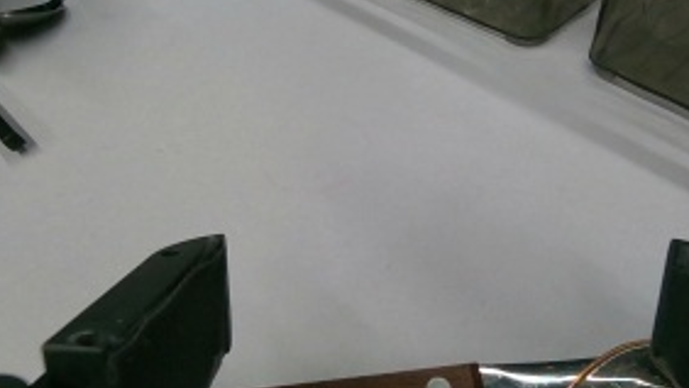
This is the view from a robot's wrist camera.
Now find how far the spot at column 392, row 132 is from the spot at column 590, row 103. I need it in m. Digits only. 0.07
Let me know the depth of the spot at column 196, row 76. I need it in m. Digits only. 0.23
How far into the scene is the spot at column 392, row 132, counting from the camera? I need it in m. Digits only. 0.19
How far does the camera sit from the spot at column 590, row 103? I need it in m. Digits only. 0.19
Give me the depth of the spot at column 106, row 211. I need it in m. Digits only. 0.19
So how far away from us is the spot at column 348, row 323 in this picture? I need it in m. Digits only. 0.14
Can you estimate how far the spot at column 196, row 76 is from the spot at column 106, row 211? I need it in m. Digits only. 0.07
